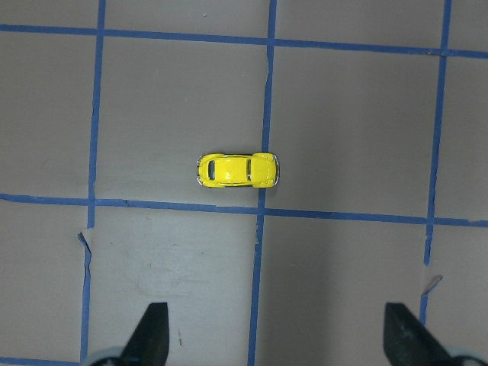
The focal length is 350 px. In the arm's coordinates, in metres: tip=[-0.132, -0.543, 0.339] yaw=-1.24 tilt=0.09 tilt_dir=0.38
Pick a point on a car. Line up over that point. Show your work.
Car: pixel (219, 171)
Where the gripper would land: (256, 220)
Error right in the picture ≈ -0.050 m
Error up in the picture ≈ 0.071 m
Picture right, in the arm's axes = (cos(yaw), sin(yaw)) = (cos(-1.24), sin(-1.24)) = (0.325, -0.946)
Picture up, in the arm's axes = (-sin(yaw), cos(yaw)) = (0.946, 0.325)
Move = error right * picture right + error up * picture up = -0.050 * (0.325, -0.946) + 0.071 * (0.946, 0.325) = (0.051, 0.070) m
New position = tip + move = (-0.132, -0.543) + (0.051, 0.070) = (-0.081, -0.473) m
Distance to move = sqrt(0.051^2 + 0.070^2) = 0.087 m
Already lined up (within 0.02 m)? 0.087 >= 0.02, so no
